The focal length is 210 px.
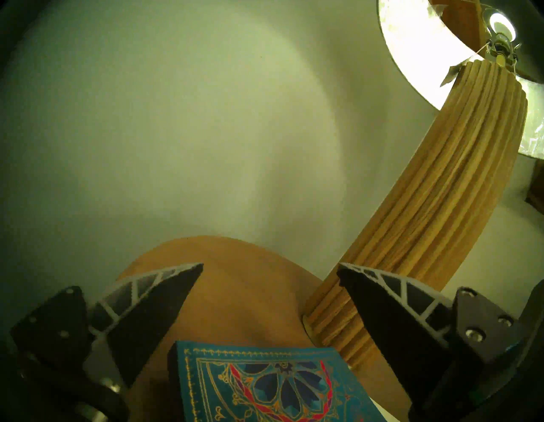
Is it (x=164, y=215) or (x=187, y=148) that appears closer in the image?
(x=187, y=148)

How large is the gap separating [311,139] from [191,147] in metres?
0.31

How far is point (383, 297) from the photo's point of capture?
0.242ft

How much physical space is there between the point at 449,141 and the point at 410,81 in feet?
1.00

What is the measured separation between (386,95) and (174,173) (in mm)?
687

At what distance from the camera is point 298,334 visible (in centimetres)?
24.0

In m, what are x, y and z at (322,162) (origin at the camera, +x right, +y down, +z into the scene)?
(0.154, -0.141, 0.607)

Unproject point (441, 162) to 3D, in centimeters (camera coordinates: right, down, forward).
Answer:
(18.3, -5.1, 19.7)

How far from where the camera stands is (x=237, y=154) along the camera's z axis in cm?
43.9

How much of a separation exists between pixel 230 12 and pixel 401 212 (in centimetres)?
39.5

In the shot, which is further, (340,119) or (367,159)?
(367,159)

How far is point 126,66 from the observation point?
0.26 meters

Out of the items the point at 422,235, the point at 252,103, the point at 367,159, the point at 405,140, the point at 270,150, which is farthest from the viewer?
the point at 405,140

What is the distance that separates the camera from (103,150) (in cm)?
29.8

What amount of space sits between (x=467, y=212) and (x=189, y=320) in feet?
0.94

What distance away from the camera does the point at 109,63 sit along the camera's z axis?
0.789 feet

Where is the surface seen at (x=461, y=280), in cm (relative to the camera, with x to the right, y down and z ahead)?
(80.0, 29.4, 72.3)

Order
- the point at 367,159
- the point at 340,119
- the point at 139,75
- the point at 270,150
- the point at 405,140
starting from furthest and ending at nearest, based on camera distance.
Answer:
the point at 405,140
the point at 367,159
the point at 340,119
the point at 270,150
the point at 139,75

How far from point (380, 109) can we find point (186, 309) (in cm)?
76.3

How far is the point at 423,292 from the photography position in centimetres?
6.6

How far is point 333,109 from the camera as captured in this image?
525 mm

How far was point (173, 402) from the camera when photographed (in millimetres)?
99

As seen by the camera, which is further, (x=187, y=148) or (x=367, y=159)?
(x=367, y=159)
